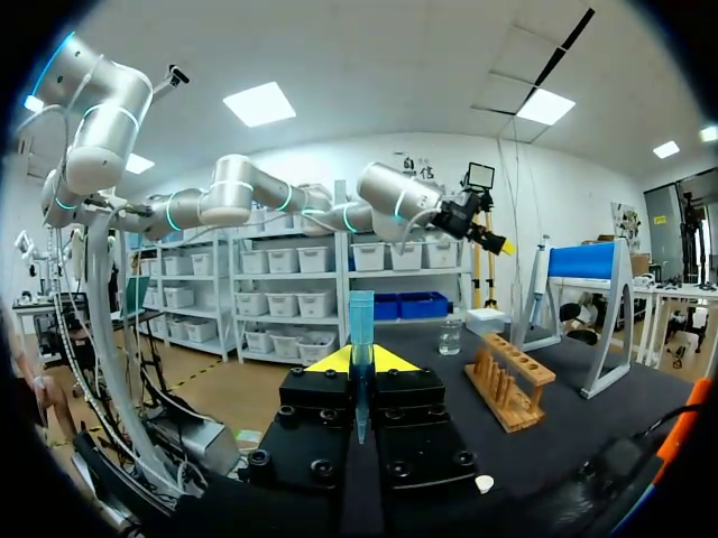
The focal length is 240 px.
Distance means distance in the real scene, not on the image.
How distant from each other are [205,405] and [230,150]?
119.25 inches

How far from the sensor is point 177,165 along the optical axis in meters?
2.612

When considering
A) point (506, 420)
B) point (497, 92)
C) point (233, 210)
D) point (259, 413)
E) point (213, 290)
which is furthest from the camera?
point (213, 290)

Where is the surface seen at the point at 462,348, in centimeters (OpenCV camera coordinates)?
(28.6, 25.0, 60.8)

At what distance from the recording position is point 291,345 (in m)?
2.063

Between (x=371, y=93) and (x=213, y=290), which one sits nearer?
(x=371, y=93)

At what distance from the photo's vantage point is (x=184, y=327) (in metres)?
2.328

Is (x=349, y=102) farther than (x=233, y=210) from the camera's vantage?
Yes

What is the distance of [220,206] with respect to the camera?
19.48 inches

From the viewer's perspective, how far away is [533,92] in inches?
55.49

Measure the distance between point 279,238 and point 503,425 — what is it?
257.2 centimetres

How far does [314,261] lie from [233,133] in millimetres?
1929

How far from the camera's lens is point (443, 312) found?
6.279 ft

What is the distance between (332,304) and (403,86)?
2.230 metres

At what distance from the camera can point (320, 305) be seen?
208.4 cm

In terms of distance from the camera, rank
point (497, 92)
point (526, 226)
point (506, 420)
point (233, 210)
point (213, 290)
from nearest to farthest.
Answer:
point (506, 420) < point (233, 210) < point (497, 92) < point (526, 226) < point (213, 290)

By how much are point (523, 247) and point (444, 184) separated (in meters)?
1.252

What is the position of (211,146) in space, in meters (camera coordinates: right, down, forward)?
(-2.026, -1.534, 2.400)

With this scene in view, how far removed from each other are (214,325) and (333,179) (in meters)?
2.393

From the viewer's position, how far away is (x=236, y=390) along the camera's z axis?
61.47 inches

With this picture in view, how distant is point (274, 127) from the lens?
7.578 ft

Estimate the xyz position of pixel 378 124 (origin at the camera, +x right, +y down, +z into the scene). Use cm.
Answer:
(17.5, -159.6, 244.1)

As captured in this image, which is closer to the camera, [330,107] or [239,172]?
[239,172]
